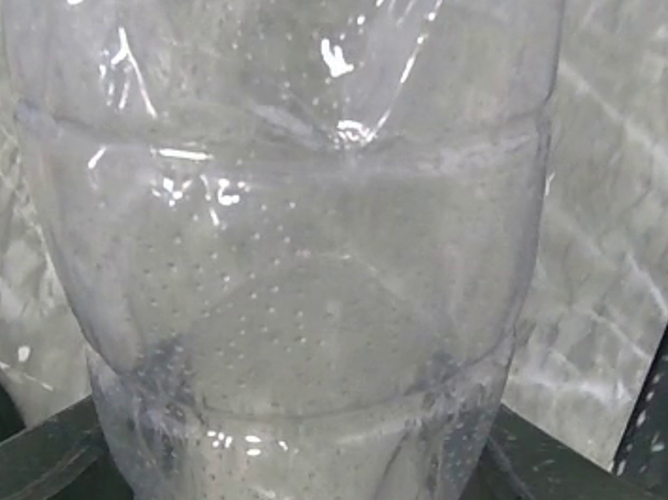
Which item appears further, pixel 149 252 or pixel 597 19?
pixel 597 19

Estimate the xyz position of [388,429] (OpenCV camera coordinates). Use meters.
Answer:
(0.005, 0.015, 0.061)

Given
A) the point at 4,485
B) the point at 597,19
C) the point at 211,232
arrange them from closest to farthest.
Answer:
1. the point at 211,232
2. the point at 4,485
3. the point at 597,19

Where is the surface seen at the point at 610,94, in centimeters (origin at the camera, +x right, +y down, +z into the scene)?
(12.5, -7.0, 33.2)

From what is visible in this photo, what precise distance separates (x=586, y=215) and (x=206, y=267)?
292 mm

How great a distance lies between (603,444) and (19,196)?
28.5cm

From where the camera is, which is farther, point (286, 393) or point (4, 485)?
point (4, 485)

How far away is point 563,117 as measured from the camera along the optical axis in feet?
1.089

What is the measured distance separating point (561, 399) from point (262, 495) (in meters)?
0.275

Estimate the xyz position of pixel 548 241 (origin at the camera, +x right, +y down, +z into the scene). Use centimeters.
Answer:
(9.4, -0.4, 32.2)

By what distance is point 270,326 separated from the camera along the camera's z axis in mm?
58

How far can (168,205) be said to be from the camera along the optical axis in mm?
57

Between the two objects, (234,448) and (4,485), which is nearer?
(234,448)

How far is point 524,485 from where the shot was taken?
0.259 feet

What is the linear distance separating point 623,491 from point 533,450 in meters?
0.014

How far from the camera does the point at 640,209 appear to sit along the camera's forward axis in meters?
0.322

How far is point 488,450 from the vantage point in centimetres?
9.2

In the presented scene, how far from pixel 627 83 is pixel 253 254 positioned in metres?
0.317

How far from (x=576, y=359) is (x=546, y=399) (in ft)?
0.070

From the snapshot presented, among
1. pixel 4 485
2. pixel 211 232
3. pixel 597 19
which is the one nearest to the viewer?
pixel 211 232

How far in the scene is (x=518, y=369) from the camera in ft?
1.030

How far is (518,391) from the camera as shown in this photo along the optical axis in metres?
0.312

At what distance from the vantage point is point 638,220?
0.321 metres
